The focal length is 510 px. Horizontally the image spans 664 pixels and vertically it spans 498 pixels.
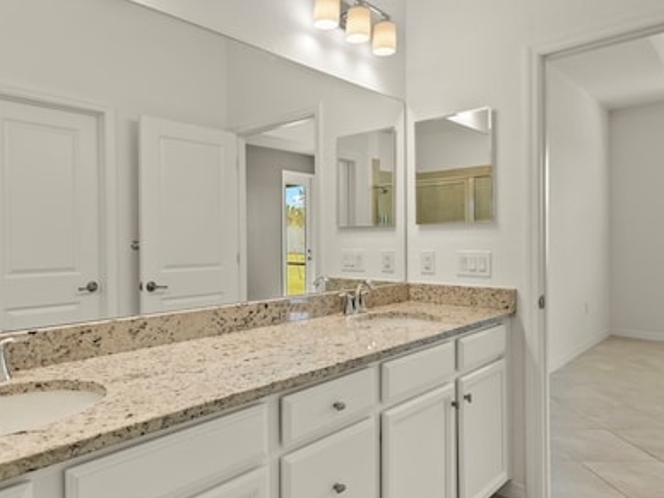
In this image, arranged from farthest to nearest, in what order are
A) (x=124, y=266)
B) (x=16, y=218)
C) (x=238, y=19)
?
1. (x=238, y=19)
2. (x=124, y=266)
3. (x=16, y=218)

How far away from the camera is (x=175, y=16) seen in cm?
167

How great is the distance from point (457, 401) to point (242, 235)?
1.02 m

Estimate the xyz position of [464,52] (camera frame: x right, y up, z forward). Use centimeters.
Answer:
(64, 97, 264)

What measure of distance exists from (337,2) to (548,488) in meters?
2.34

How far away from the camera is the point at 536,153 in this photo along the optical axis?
242 centimetres

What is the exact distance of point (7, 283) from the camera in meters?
1.23

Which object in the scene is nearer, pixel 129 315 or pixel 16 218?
pixel 16 218

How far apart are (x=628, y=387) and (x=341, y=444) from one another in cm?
377

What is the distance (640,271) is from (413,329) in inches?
215

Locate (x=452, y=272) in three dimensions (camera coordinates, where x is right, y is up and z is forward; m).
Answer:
(0.59, -0.12, 2.66)

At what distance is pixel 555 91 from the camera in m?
4.97

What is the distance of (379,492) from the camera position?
1559mm

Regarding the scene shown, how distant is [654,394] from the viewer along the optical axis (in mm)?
4148

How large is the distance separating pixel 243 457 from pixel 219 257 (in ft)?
2.79

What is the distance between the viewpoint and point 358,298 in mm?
2359

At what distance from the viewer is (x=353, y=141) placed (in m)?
2.51

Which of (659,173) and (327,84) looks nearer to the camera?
(327,84)

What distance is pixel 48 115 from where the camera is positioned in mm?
1315

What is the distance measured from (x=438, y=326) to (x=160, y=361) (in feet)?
3.56

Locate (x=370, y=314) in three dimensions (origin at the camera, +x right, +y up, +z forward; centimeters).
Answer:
(16, -29, 233)

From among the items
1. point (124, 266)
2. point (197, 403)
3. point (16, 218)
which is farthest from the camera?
point (124, 266)

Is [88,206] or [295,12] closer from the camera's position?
[88,206]
